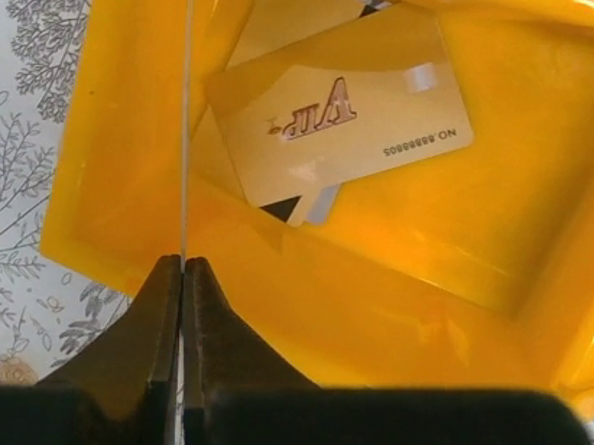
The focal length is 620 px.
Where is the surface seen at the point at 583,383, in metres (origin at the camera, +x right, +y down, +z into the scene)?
(0.081, 0.046, 0.198)

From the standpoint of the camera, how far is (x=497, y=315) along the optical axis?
24.3cm

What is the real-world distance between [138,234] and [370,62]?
0.10 metres

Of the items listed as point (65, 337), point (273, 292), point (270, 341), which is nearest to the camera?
point (270, 341)

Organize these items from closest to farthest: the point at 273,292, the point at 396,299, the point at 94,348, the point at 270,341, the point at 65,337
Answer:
1. the point at 94,348
2. the point at 270,341
3. the point at 273,292
4. the point at 396,299
5. the point at 65,337

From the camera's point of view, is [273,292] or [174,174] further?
[174,174]

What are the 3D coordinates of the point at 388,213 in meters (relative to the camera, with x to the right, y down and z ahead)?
(0.032, -0.004, 0.239)

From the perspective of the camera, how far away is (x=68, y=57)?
9.79 inches

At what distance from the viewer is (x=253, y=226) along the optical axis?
0.24m

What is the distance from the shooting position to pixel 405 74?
0.712 feet

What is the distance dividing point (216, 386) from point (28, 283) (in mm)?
250

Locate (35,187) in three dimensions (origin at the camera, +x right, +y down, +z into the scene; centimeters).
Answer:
(-12.1, -1.6, 27.2)

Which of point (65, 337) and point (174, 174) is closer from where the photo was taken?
point (174, 174)

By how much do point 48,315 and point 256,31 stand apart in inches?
6.80

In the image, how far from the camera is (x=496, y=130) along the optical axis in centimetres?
22.3

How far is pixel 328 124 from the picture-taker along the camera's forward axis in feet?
0.75

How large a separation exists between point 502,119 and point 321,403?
0.667 ft

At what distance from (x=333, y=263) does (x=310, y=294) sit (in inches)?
1.05

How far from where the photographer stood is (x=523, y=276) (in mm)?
238

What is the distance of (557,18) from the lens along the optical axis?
5.51 inches

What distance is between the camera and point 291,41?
221 millimetres

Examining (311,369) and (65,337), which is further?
(65,337)

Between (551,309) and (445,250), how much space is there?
40mm
